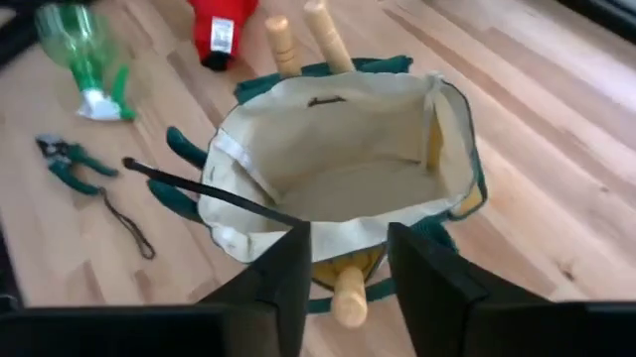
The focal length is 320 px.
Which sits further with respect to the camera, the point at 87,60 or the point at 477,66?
the point at 87,60

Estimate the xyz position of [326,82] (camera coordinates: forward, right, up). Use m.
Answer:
(0.246, 0.002, 0.073)

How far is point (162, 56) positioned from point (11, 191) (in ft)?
0.960

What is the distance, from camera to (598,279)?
0.278 meters

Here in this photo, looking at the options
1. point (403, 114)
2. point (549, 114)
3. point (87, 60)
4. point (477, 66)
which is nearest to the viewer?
point (403, 114)

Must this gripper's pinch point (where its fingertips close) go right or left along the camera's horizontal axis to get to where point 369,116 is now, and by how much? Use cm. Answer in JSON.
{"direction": "right", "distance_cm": 2.8}

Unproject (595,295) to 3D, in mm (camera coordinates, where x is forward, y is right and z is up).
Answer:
(275, 235, -101)

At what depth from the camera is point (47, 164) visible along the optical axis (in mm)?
461

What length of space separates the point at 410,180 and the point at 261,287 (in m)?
0.298

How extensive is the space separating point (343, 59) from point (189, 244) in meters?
0.274

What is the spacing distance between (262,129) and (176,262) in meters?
0.211

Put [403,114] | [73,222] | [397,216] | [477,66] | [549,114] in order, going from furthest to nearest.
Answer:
[73,222] > [477,66] > [549,114] > [403,114] > [397,216]

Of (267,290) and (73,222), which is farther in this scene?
(73,222)

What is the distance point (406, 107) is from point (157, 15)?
1.553 ft

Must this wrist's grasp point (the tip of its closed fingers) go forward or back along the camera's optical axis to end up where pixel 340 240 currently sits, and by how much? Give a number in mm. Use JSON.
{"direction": "forward", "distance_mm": 101}

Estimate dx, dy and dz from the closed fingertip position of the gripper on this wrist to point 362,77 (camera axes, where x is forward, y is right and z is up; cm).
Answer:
(13.2, 1.8, 9.4)

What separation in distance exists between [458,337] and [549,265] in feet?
0.961

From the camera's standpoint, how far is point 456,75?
370mm

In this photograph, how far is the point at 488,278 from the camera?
0.067m

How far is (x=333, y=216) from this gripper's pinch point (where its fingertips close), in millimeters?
238

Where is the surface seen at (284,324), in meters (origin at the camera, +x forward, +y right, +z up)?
(0.063, -0.008, -0.029)

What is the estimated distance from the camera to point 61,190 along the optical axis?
0.441m

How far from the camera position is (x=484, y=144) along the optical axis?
0.338 meters

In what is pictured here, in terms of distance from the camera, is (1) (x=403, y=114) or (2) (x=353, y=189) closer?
(1) (x=403, y=114)

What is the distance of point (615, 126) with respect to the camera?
12.42 inches

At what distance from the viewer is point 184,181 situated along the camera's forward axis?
0.695 ft

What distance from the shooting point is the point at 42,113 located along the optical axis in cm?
49.9
